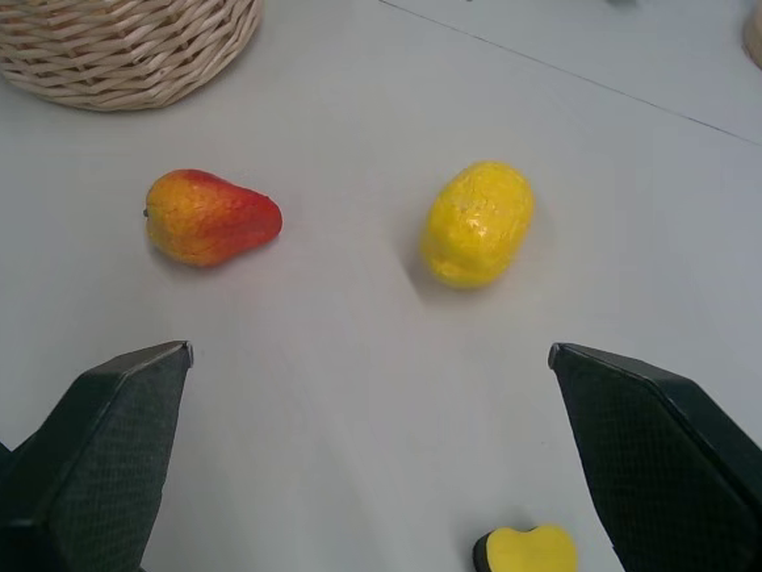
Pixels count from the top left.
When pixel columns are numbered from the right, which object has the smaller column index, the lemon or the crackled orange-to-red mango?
The lemon.
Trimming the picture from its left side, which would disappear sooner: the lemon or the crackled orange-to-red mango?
The crackled orange-to-red mango.
